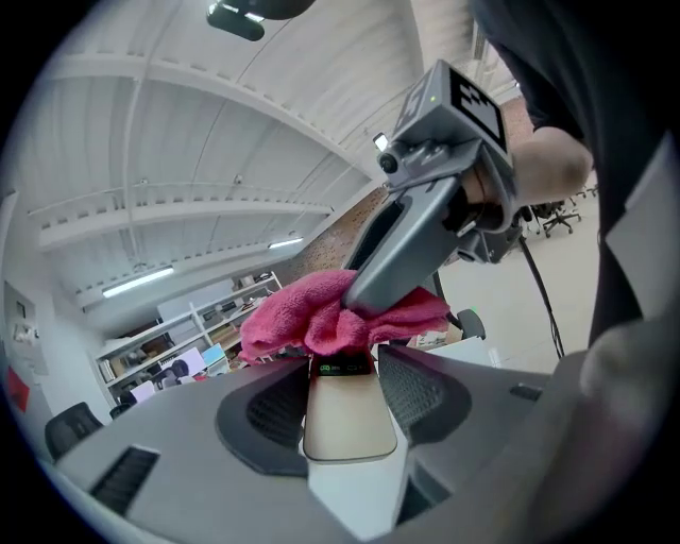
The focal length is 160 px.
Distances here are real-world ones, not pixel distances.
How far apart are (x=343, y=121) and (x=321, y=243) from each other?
3477 millimetres

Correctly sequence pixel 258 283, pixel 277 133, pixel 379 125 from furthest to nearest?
pixel 258 283 → pixel 379 125 → pixel 277 133

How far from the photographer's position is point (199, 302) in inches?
139.97

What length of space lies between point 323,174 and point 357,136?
3.213 ft

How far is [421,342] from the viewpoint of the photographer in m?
0.813

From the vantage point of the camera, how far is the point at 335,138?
202.4 cm

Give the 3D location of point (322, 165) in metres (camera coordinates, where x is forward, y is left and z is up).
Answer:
(2.568, 0.350, 1.860)

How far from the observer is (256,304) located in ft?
9.953

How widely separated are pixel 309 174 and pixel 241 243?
219.6 centimetres

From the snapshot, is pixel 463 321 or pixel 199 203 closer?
pixel 463 321

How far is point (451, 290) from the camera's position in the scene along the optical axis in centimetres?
227.2

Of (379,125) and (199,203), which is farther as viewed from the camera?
(379,125)

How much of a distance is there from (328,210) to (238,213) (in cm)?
269.5

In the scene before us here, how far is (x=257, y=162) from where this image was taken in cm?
173.4

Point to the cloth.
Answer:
[303, 319]

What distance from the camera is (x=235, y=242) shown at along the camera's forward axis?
3.121 m

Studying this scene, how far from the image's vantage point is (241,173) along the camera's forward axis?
1743 millimetres

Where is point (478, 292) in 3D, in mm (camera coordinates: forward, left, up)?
(1778, -1851, -324)

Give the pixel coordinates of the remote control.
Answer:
(342, 419)
